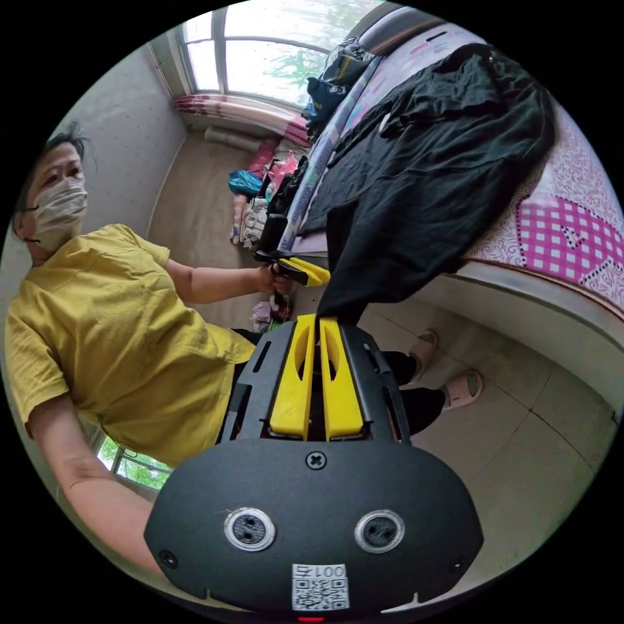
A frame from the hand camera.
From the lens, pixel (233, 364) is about 36 centimetres away.
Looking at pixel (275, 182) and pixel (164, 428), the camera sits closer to pixel (164, 428).
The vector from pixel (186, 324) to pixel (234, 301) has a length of 248 centimetres.
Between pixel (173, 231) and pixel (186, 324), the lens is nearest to pixel (186, 324).
